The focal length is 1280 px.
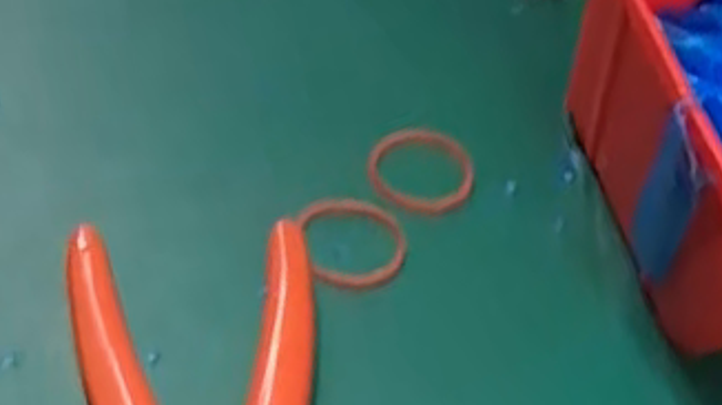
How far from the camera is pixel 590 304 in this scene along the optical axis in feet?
1.051

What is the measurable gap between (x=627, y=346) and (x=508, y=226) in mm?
45

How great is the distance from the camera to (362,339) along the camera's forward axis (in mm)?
304

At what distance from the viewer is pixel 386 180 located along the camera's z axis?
0.346 meters

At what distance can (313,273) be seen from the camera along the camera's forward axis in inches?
12.35

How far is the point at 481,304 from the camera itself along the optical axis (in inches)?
12.42

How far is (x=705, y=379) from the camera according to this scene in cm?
31.1

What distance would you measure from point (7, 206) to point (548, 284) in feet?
0.459

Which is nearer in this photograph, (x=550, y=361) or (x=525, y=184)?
(x=550, y=361)

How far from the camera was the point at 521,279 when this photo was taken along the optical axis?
0.321 metres

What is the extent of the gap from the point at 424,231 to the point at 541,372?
4.9cm

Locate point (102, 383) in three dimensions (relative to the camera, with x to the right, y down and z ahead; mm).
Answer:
(-51, 36, 250)

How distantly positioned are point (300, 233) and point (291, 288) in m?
0.023

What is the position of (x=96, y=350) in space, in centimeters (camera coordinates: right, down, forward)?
(-5.1, 2.9, 24.5)

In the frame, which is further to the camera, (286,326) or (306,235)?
(306,235)

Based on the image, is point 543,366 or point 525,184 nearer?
point 543,366

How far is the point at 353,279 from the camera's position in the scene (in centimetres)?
31.6

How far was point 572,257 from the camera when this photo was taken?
1.076 feet

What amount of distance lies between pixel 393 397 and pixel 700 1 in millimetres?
142

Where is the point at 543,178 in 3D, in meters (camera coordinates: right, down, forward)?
(0.050, -0.007, 0.347)
